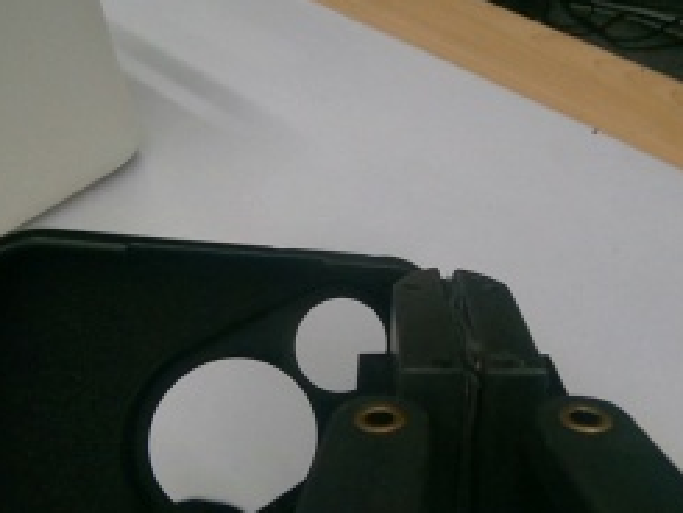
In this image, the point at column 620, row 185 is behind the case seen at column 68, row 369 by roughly 6.1 inches.
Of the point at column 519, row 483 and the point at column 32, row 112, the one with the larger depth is the point at column 32, row 112.
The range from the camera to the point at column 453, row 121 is 11.4 inches.
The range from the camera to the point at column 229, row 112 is 11.7 inches.
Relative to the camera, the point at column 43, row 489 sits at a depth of 4.0 inches.
